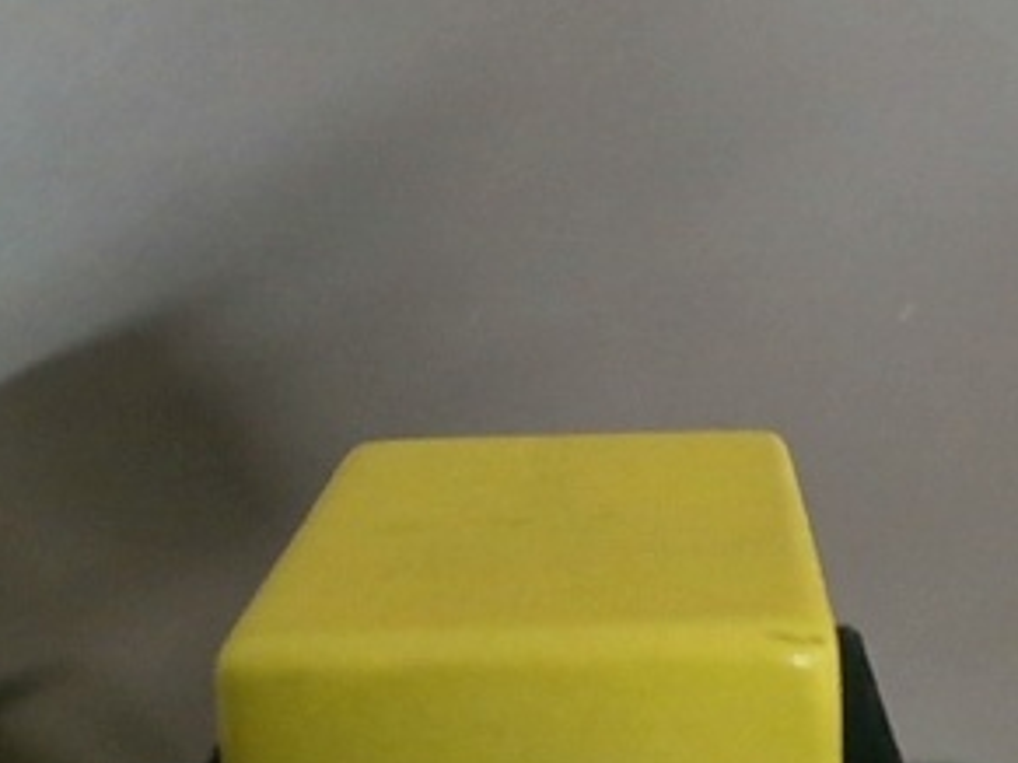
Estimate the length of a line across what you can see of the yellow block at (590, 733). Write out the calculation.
Actual span ≈ 5.2 cm
Edges: (222, 733), (837, 733)
Span in pixels = 837 - 222 = 615 px
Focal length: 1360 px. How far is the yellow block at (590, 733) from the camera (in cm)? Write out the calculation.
Distance from the camera = focal length * actual span / span in pixels = 1360 * 5.2 / 615 = 11.5 cm
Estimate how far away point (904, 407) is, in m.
0.424
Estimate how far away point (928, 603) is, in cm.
44.6
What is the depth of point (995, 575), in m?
0.443
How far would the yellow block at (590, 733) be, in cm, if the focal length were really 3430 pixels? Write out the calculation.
Distance from the camera = focal length * actual span / span in pixels = 3430 * 5.2 / 615 = 29.0 cm
